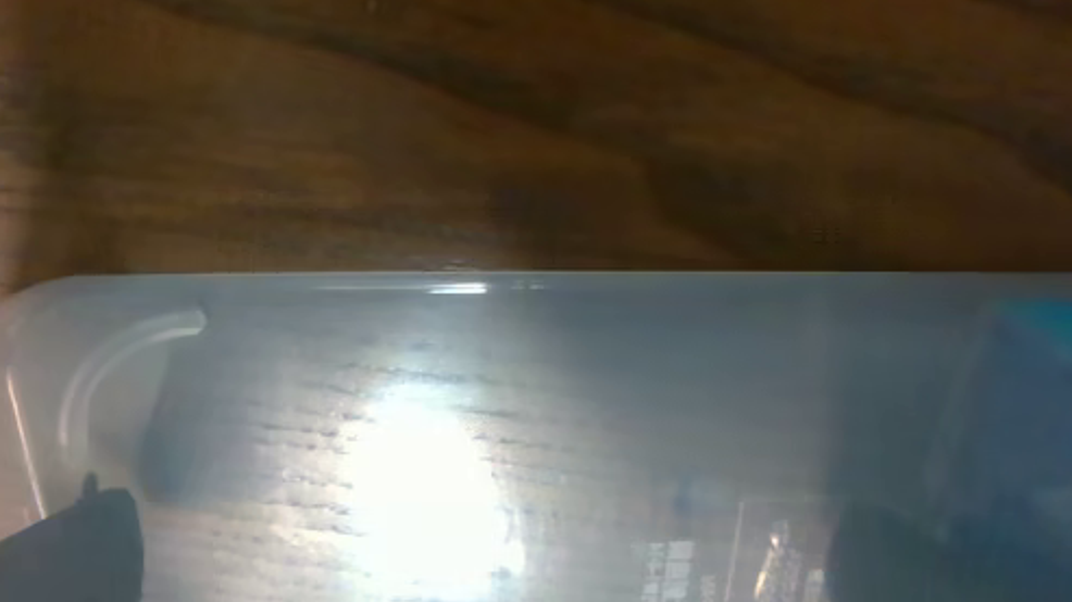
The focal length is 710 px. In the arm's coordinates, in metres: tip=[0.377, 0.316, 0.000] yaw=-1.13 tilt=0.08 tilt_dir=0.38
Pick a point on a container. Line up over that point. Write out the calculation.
Container: pixel (488, 479)
Where the gripper would land: (483, 514)
Gap right in the image: about 0.001 m
Gap up in the image: about 0.006 m
Image right, in the arm's axes = (cos(yaw), sin(yaw)) = (cos(-1.13), sin(-1.13)) = (0.427, -0.904)
Image up, in the arm's axes = (-sin(yaw), cos(yaw)) = (0.904, 0.427)
Move = gap right * image right + gap up * image up = 0.001 * (0.427, -0.904) + 0.006 * (0.904, 0.427) = (0.006, 0.002) m
Target = tip + move = (0.377, 0.316) + (0.006, 0.002) = (0.383, 0.318) m
Distance to move = sqrt(0.006^2 + 0.002^2) = 0.006 m
Lined up before the move (within 0.02 m)? 0.006 < 0.02, so yes
